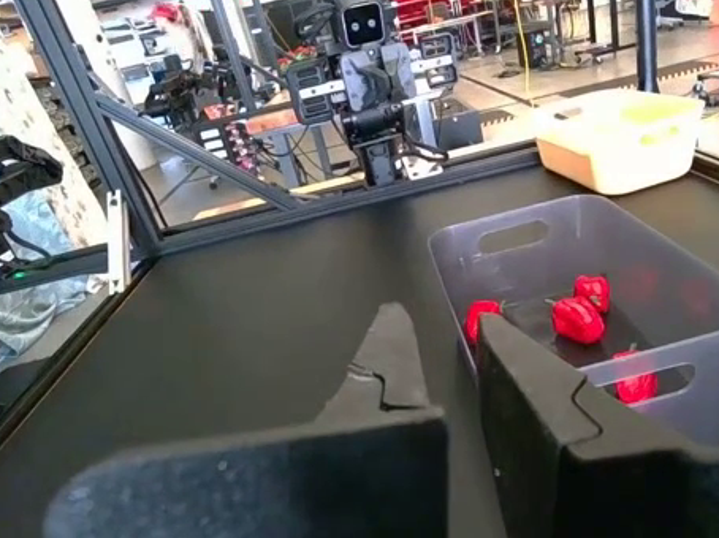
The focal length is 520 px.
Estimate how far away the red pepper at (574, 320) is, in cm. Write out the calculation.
True span ≈ 3.3 cm
Edges: (553, 320), (602, 320)
Apparent span = 602 − 553 = 49 px
Depth = focal length × true span / apparent span = 520 × 3.3 / 49 = 35.0 cm
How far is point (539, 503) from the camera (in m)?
0.06
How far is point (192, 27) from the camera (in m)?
2.90
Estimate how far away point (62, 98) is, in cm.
64.7
